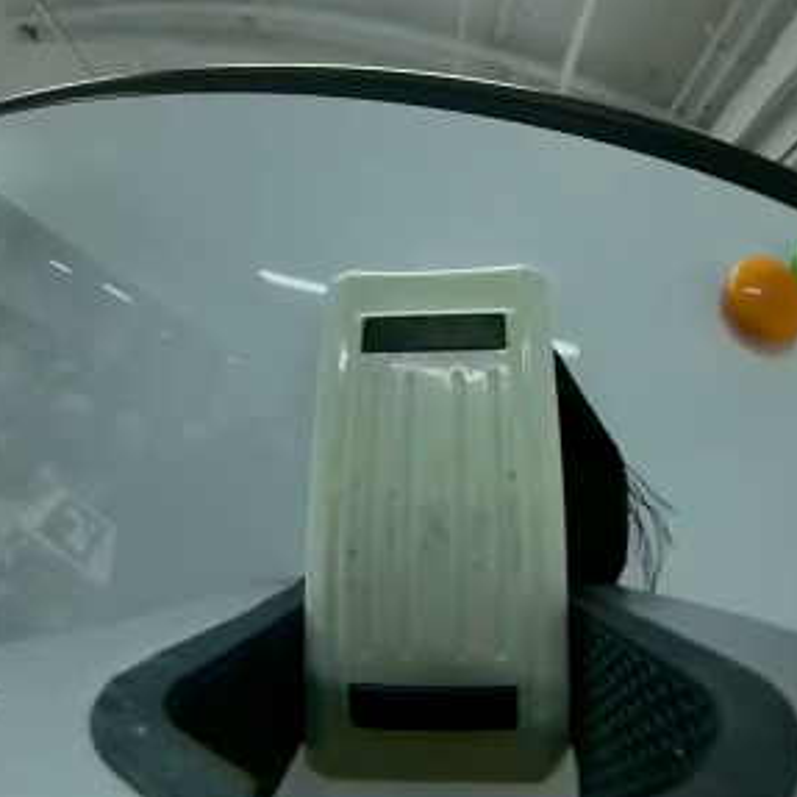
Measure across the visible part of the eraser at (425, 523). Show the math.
Real size ≈ 5.2 cm
Edge pixels: (309, 523), (562, 523)
Size in pixels = 562 - 309 = 253 px
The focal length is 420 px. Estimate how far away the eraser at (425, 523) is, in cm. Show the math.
Distance from the camera = focal length × real size / size in pixels = 420 × 5.2 / 253 = 8.6 cm
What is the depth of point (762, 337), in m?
0.117
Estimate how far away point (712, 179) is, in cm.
13.7
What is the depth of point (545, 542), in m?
0.080
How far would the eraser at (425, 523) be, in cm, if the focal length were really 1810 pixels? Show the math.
Distance from the camera = focal length × real size / size in pixels = 1810 × 5.2 / 253 = 37.2 cm
